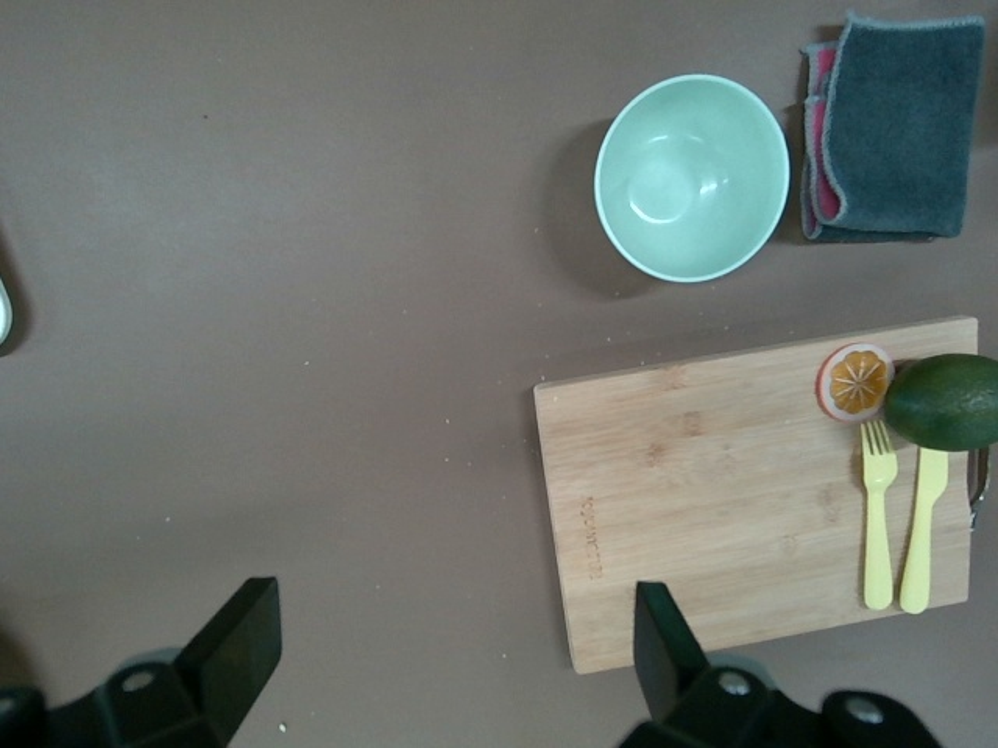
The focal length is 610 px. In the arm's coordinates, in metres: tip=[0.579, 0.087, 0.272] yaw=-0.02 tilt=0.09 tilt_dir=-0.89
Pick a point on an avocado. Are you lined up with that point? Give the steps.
Avocado: pixel (941, 401)
Where the gripper would land: (460, 389)
Gap right in the image: about 0.312 m
Gap up in the image: about -0.004 m
Image right, in the arm's axes = (cos(yaw), sin(yaw)) = (cos(-0.02), sin(-0.02)) = (1.000, -0.020)
Image up, in the arm's axes = (-sin(yaw), cos(yaw)) = (0.020, 1.000)
Move = gap right * image right + gap up * image up = 0.312 * (1.000, -0.020) + (-0.004) * (0.020, 1.000) = (0.312, -0.010) m
New position = tip + move = (0.579, 0.087) + (0.312, -0.010) = (0.891, 0.077) m
Length of the move = sqrt(0.312^2 + (-0.010)^2) = 0.312 m
Lined up (within 0.02 m)? 0.312 >= 0.02, so no
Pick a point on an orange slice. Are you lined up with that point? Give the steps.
Orange slice: pixel (858, 373)
Where the gripper would land: (460, 389)
Gap right in the image: about 0.285 m
Gap up in the image: about 0.008 m
Image right, in the arm's axes = (cos(yaw), sin(yaw)) = (cos(-0.02), sin(-0.02)) = (1.000, -0.020)
Image up, in the arm's axes = (-sin(yaw), cos(yaw)) = (0.020, 1.000)
Move = gap right * image right + gap up * image up = 0.285 * (1.000, -0.020) + 0.008 * (0.020, 1.000) = (0.285, 0.002) m
New position = tip + move = (0.579, 0.087) + (0.285, 0.002) = (0.864, 0.089) m
Length of the move = sqrt(0.285^2 + 0.002^2) = 0.285 m
Lined up (within 0.02 m)? 0.285 >= 0.02, so no
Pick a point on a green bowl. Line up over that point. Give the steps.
Green bowl: pixel (694, 159)
Where the gripper would land: (460, 389)
Gap right in the image: about 0.158 m
Gap up in the image: about 0.153 m
Image right, in the arm's axes = (cos(yaw), sin(yaw)) = (cos(-0.02), sin(-0.02)) = (1.000, -0.020)
Image up, in the arm's axes = (-sin(yaw), cos(yaw)) = (0.020, 1.000)
Move = gap right * image right + gap up * image up = 0.158 * (1.000, -0.020) + 0.153 * (0.020, 1.000) = (0.161, 0.150) m
New position = tip + move = (0.579, 0.087) + (0.161, 0.150) = (0.740, 0.237) m
Length of the move = sqrt(0.161^2 + 0.150^2) = 0.220 m
Lined up to begin with (within 0.02 m)? 0.220 >= 0.02, so no
